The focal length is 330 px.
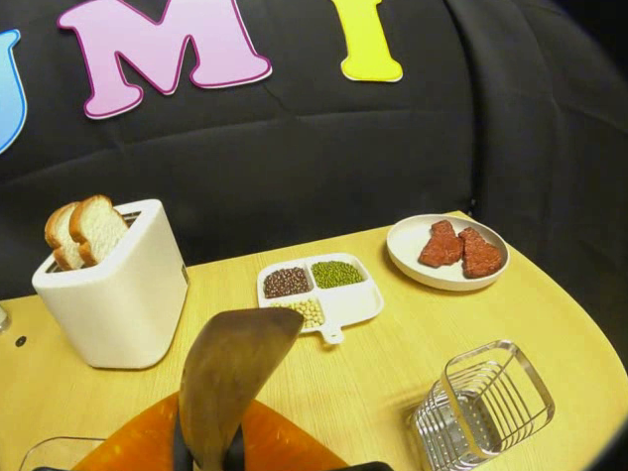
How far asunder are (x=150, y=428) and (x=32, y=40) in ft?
2.49

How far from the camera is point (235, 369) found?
93mm

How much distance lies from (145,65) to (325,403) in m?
0.66

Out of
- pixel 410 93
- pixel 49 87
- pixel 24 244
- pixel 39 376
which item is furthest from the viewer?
pixel 410 93

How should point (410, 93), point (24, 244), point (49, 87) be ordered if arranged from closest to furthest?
point (49, 87) → point (24, 244) → point (410, 93)

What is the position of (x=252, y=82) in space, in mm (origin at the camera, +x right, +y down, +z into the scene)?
(-95, -340, 552)

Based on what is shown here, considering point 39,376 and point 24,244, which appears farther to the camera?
point 24,244

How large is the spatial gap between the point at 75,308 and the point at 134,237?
119mm

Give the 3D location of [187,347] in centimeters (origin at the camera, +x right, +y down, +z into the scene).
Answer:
(-16.0, 16.9, 37.0)

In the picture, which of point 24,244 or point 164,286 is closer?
point 164,286

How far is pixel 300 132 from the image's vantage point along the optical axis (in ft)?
2.06

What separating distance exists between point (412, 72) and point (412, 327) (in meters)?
0.66

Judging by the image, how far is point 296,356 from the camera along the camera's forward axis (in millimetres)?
344

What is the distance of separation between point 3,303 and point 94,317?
1.555 feet

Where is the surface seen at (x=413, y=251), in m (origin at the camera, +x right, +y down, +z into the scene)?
(0.172, 0.027, 0.527)

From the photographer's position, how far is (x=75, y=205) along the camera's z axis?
29.4cm

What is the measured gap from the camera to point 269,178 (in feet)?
2.10

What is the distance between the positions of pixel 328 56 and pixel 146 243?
1.865 feet

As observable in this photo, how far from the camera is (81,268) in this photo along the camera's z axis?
27.9 cm

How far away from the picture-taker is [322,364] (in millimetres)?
329

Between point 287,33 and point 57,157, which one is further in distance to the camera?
point 287,33

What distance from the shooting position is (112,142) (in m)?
0.49

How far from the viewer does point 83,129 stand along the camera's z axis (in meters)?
0.46
